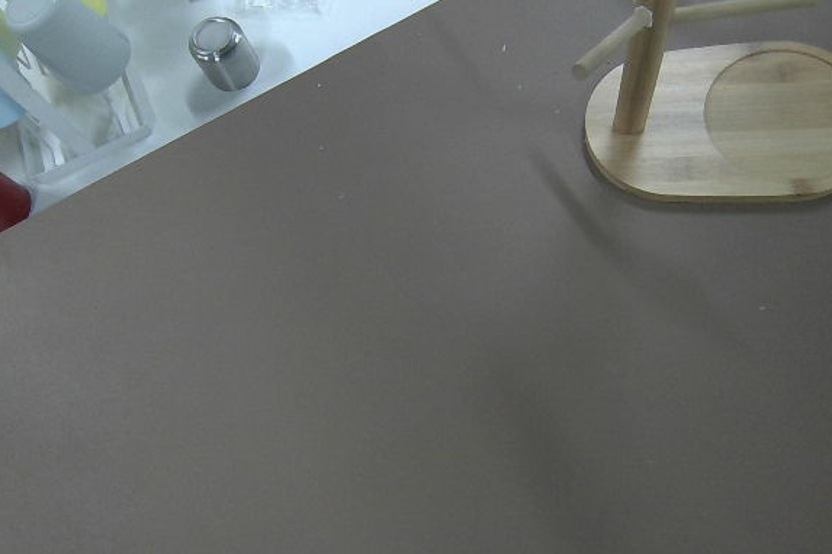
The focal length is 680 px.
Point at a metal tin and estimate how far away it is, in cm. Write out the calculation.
Position in the image: (219, 47)
Edges: (202, 68), (246, 38)
Span in the image = sqrt((246 - 202)^2 + (68 - 38)^2) = 53 px
True span ≈ 5.4 cm
Depth = focal length * true span / span in the image = 680 * 5.4 / 53 = 69.3 cm
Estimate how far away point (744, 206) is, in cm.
50.2
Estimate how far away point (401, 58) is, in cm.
58.2
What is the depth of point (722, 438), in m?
0.45
